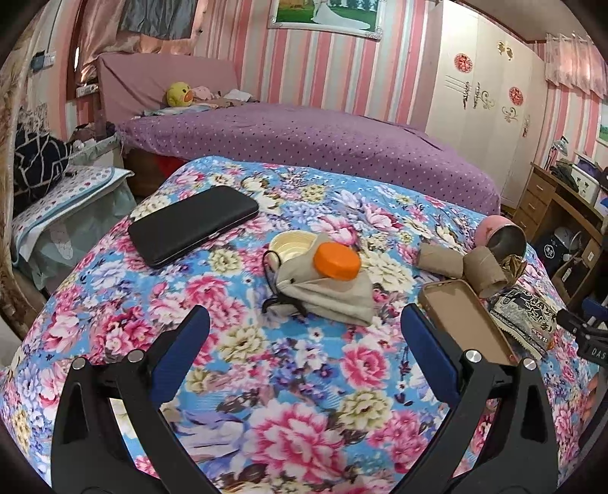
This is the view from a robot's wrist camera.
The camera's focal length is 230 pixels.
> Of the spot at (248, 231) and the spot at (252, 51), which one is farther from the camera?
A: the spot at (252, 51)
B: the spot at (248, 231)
A
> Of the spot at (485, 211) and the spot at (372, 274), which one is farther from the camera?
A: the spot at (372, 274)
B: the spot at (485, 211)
B
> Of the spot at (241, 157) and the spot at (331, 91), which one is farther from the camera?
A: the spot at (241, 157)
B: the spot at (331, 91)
B
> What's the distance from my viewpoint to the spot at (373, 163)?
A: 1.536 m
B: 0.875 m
B
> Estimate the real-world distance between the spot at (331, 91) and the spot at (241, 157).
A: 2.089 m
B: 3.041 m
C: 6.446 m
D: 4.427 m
A
